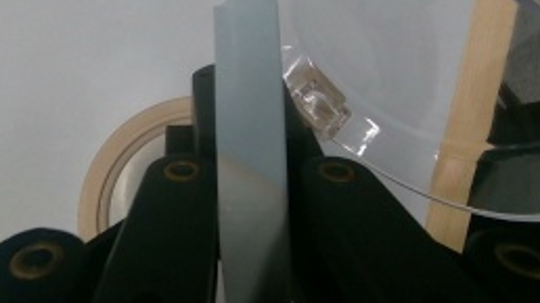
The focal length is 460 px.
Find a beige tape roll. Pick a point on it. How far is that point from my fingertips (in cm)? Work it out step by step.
Where the fingertips would meet: at (243, 121), depth ≈ 11.2 cm
Beige tape roll: at (145, 126), depth ≈ 14.6 cm
Forward = object depth - fingertip depth = 14.6 - 11.2 = 3.4 cm
Right of the fingertips ≈ -2.8 cm
Down from the fingertips ≈ 0.2 cm
Total distance = √(forward² + right² + down²) = √(3.4² + (-2.8)² + 0.2²) = 4.4 cm
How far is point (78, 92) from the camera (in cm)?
23.8
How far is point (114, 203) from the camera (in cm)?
14.8
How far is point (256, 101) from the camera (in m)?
0.076
